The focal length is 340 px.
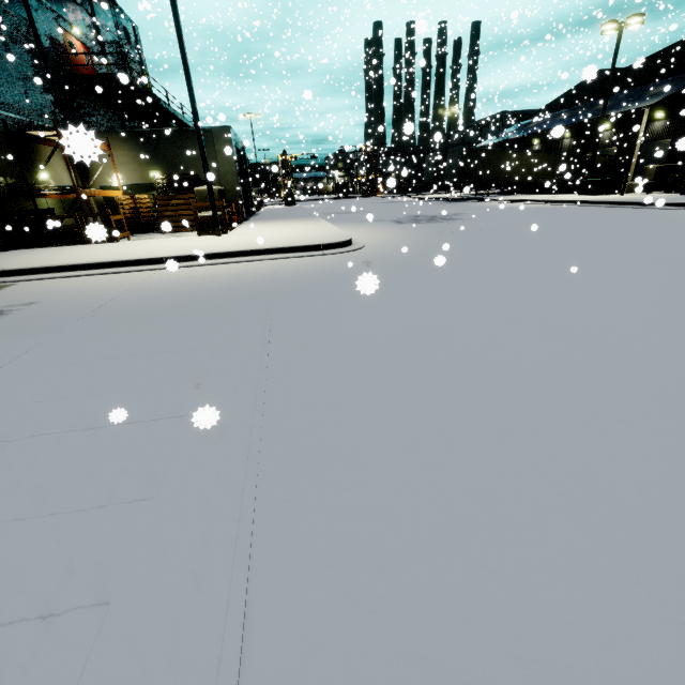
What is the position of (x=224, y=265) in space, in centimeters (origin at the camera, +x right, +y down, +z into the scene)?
(-308, -200, 893)

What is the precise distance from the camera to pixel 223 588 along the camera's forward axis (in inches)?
60.2

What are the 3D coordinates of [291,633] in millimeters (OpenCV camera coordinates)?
(-203, 1162, 1369)

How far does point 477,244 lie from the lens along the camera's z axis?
9664 mm

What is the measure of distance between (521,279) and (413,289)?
1.97m

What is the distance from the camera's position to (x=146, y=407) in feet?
9.62

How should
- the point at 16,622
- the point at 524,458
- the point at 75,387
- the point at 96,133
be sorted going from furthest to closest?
1. the point at 96,133
2. the point at 75,387
3. the point at 524,458
4. the point at 16,622

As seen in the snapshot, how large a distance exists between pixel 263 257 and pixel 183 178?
1190 centimetres

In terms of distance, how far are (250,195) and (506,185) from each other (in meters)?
27.1

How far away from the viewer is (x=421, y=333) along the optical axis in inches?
159

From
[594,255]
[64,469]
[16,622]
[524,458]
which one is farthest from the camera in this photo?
[594,255]

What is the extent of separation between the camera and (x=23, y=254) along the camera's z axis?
1167cm

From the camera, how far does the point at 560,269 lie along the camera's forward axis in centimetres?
653

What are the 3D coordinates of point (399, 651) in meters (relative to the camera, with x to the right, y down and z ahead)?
(0.22, 1.17, 1.30)

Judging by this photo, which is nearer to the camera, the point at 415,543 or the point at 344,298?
the point at 415,543

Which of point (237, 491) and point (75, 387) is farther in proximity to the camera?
point (75, 387)

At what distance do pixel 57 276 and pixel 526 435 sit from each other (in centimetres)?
1075

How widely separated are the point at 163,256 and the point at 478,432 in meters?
9.42

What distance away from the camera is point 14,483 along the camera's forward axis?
7.20 ft

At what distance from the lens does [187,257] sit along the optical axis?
30.6 feet

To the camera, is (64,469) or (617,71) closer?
(64,469)

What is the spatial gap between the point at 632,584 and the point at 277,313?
4.49m

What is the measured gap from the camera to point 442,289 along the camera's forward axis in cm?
571
